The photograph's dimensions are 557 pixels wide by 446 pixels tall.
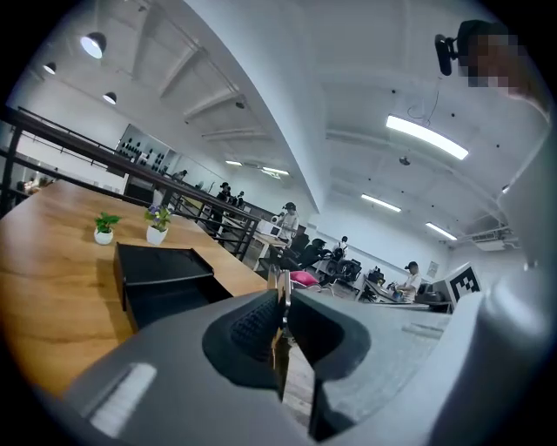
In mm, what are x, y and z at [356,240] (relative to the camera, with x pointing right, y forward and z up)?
(2695, 4282, -570)

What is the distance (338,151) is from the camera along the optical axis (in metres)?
3.017

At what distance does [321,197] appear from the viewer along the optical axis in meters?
4.249

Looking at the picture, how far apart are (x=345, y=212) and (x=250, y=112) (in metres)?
4.532

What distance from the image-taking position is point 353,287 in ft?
13.273

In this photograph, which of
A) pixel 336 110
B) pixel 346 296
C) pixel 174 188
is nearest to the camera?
pixel 174 188

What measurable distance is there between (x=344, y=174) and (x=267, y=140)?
2.730 m

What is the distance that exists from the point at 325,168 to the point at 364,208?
85.96 inches

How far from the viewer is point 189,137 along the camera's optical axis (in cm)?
442.1

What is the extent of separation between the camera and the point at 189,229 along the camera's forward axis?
773mm

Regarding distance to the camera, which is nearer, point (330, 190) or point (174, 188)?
point (174, 188)

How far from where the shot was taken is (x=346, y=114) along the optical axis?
1.996 metres

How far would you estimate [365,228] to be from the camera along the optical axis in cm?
422.9

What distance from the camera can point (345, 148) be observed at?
281.5 centimetres

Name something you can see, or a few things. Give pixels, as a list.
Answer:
- box (159,280)

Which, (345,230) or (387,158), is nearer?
(387,158)

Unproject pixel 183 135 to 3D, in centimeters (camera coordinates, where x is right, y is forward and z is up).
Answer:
(-411.3, 418.5, 379.0)

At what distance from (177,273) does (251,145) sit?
212.68 inches
